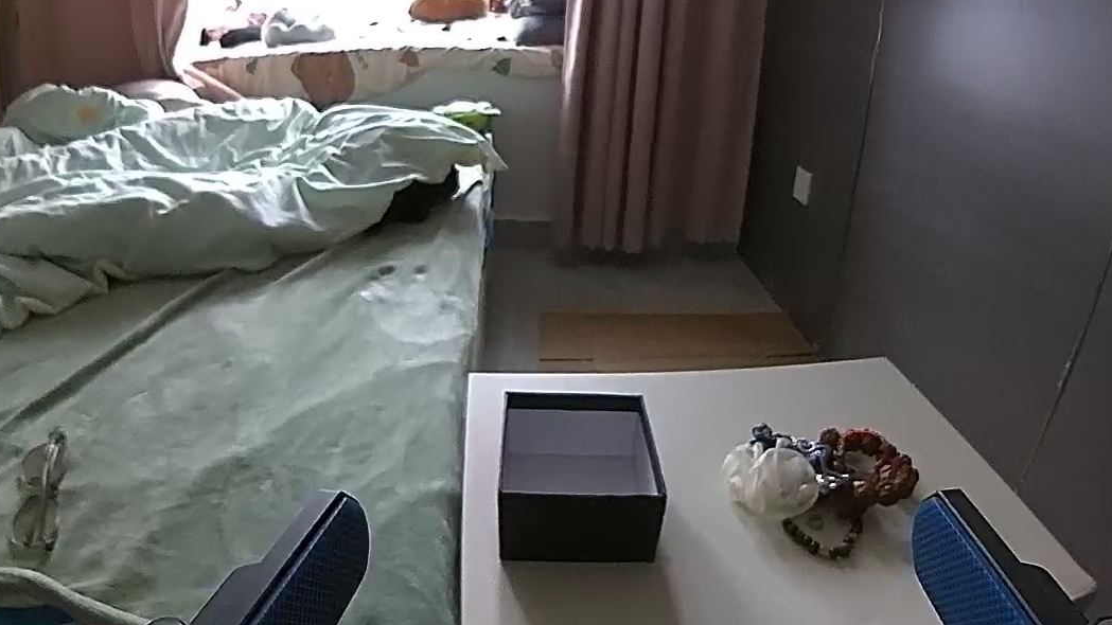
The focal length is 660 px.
How much jaw opening does the black box at pixel <580, 467> require, in mm?
Answer:
103
